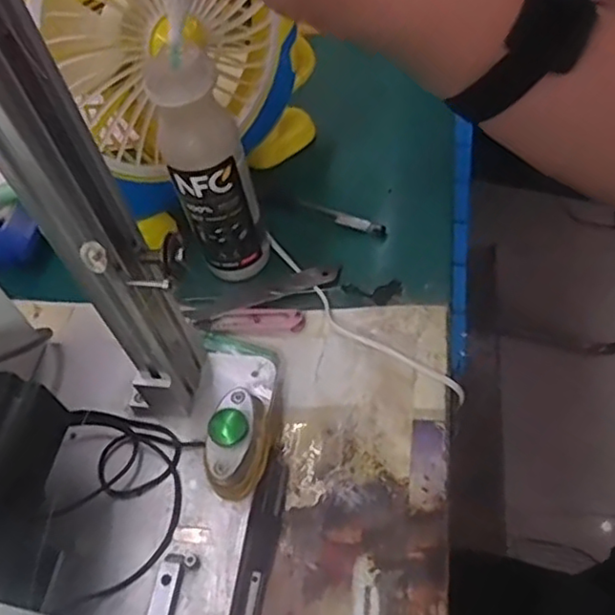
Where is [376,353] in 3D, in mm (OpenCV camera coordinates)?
(47, 32, 429)

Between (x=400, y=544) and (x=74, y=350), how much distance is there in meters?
0.265

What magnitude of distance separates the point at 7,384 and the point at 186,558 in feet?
0.450

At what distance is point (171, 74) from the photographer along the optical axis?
1.198ft

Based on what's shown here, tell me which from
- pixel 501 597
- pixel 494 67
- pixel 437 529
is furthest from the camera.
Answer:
pixel 501 597

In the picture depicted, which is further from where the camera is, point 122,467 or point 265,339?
point 265,339

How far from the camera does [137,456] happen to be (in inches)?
15.62

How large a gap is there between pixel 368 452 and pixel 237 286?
170 mm

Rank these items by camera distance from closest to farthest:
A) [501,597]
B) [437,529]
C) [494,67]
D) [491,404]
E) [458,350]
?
[494,67] < [437,529] < [458,350] < [501,597] < [491,404]

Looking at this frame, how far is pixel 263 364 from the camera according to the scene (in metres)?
0.426

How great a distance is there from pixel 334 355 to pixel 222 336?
0.085 meters

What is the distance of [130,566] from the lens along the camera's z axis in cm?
36.0

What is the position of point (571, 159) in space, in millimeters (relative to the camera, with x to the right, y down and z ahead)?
(147, -83, 350)

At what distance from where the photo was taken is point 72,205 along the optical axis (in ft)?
0.881

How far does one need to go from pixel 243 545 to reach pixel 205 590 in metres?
0.031

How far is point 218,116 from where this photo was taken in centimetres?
39.9

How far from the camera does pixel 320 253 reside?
0.493 meters

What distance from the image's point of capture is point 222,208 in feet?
1.409

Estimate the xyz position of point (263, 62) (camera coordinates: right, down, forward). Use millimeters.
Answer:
(-35, -191, 491)

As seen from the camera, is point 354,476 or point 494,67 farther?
point 354,476

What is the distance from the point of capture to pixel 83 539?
1.212ft

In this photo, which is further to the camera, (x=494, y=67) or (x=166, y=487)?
(x=166, y=487)

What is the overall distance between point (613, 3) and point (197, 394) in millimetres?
327
